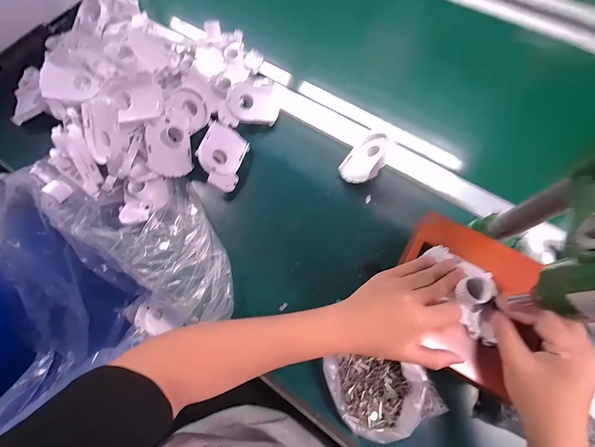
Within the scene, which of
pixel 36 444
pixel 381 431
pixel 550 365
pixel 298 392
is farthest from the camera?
pixel 298 392

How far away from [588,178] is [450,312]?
15.5 centimetres

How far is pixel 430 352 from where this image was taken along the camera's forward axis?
0.26 metres

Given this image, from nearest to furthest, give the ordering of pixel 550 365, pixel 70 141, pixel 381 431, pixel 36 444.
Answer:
pixel 36 444
pixel 550 365
pixel 381 431
pixel 70 141

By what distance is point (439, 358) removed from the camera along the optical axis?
262mm

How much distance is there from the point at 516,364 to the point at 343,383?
166 mm

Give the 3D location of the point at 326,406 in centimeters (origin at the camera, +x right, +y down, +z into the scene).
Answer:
(3.3, 21.2, 32.4)

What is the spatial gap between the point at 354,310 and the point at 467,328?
118 millimetres

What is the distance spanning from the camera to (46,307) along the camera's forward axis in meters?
0.61

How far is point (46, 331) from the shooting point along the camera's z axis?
63.1 cm

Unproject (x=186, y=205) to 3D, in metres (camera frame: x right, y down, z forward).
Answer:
(-0.167, -0.027, 0.421)

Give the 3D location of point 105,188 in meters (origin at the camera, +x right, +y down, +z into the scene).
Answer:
(-0.278, -0.051, 0.404)

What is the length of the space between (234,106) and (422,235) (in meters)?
0.35

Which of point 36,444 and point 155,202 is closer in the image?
point 36,444

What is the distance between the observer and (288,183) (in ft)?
1.45

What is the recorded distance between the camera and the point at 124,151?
0.38m

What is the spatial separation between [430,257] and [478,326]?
80 mm

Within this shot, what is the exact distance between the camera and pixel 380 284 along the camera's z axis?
0.29 metres

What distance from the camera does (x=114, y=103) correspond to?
14.13 inches

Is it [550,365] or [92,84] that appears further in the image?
[92,84]

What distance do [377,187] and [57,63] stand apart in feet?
1.63

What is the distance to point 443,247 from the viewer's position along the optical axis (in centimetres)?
32.0

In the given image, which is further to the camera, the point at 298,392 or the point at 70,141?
the point at 70,141
